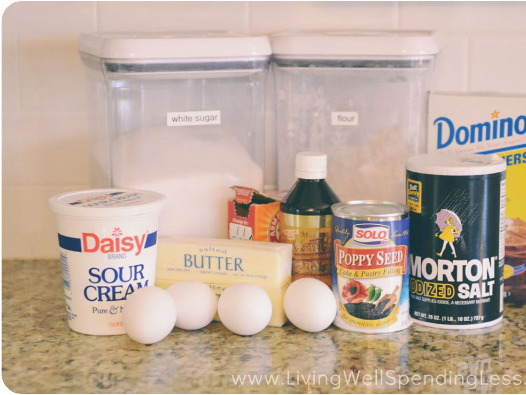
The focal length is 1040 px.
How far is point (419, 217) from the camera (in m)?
0.86
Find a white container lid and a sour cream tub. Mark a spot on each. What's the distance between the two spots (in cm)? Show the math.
White container lid: at (172, 46), depth ≈ 87.5 cm
Sour cream tub: at (105, 253), depth ≈ 83.0 cm
Gap in the image plane ≈ 17.8 cm
Depth gap = 87.5 − 83.0 = 4.5 cm
Straight-line distance = √(gap in the image plane² + depth gap²) = √(17.8² + 4.5²) = 18.4 cm
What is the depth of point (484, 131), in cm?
91.8
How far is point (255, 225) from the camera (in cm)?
89.9
